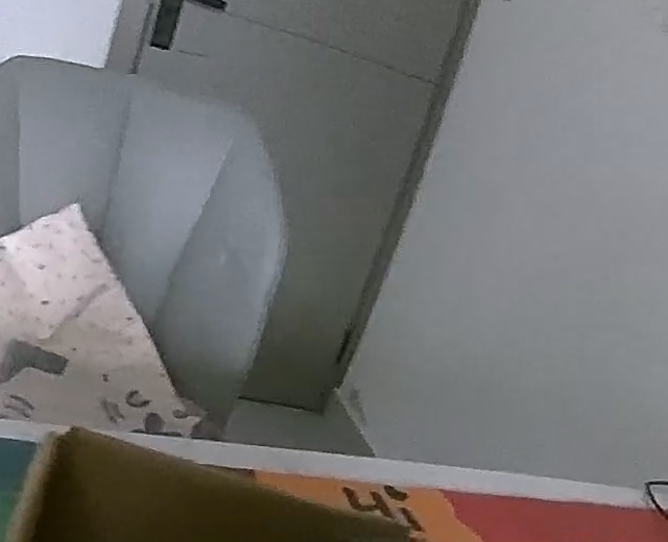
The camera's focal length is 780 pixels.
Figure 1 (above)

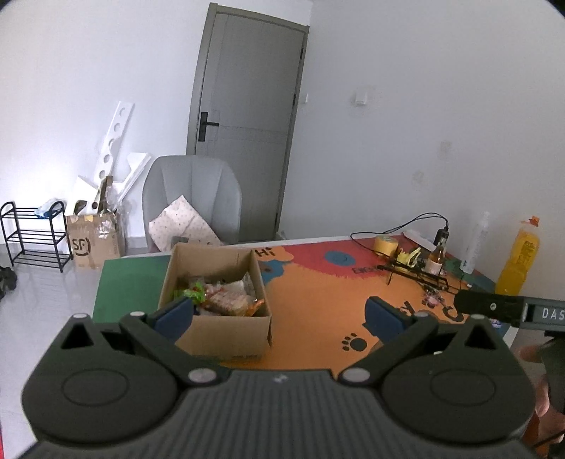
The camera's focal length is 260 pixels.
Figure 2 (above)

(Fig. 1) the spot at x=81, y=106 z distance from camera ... 1.00 m
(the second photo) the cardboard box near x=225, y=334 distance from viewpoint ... 0.34 m
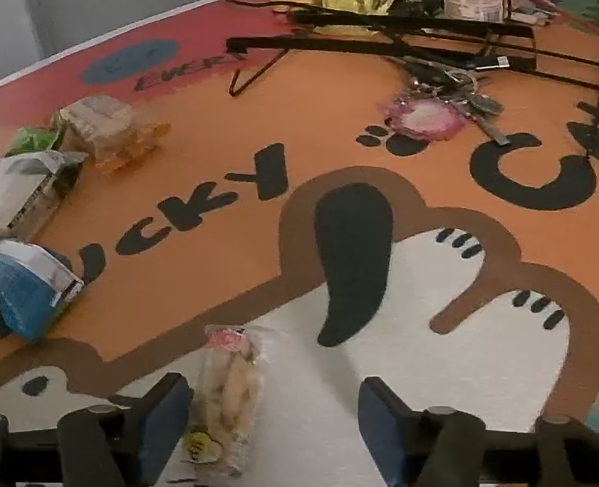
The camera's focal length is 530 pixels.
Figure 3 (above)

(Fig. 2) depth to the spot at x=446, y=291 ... 0.65 m
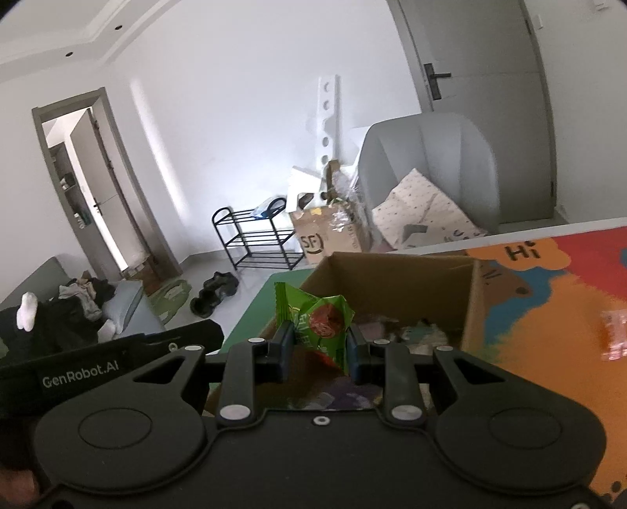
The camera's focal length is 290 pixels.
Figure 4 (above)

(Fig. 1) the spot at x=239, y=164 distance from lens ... 1.05 m
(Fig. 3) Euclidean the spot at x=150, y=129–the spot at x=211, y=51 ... 0.16 m
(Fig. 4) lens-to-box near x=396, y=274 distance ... 0.28 m
